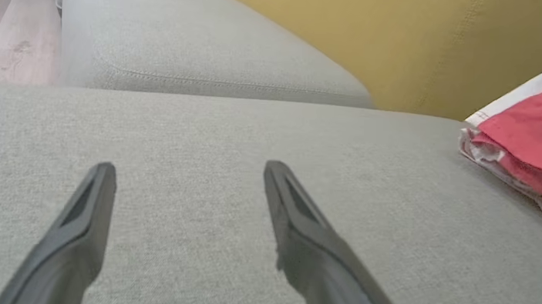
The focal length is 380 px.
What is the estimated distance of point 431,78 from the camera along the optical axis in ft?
2.521

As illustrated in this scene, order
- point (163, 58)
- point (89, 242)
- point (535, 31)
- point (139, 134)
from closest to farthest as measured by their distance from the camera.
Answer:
1. point (89, 242)
2. point (139, 134)
3. point (163, 58)
4. point (535, 31)

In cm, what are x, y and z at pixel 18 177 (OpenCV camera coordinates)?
(-14.7, 1.6, 19.7)

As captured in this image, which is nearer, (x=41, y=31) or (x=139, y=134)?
(x=139, y=134)

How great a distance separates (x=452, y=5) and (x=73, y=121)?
691mm

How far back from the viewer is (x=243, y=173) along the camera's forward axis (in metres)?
0.277

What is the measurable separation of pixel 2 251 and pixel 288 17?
1.067 metres

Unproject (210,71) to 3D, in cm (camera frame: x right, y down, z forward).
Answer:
(-9.4, -12.8, 58.7)

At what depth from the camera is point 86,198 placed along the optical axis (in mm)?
85

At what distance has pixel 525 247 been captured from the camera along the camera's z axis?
0.328 m

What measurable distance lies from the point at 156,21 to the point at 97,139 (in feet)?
1.585

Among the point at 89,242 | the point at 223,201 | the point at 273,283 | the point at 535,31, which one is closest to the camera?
the point at 89,242

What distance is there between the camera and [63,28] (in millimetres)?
922

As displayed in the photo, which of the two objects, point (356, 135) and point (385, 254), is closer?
point (385, 254)

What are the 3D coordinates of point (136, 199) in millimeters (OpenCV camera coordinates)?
(-80, 29, 215)

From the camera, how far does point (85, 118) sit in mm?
283

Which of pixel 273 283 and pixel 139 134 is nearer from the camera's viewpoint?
pixel 273 283

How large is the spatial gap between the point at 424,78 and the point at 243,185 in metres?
0.614

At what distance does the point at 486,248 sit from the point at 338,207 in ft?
0.373

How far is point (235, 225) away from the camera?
0.742 ft

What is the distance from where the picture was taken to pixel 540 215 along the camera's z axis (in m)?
0.395

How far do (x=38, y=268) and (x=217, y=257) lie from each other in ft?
0.471

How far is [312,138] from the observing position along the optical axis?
0.376 meters
